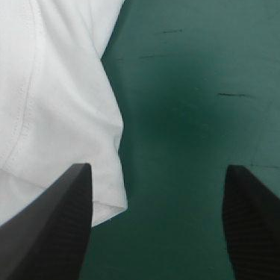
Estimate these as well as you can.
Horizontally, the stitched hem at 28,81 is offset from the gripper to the left.
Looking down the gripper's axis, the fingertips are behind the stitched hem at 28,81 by 3.7 inches.
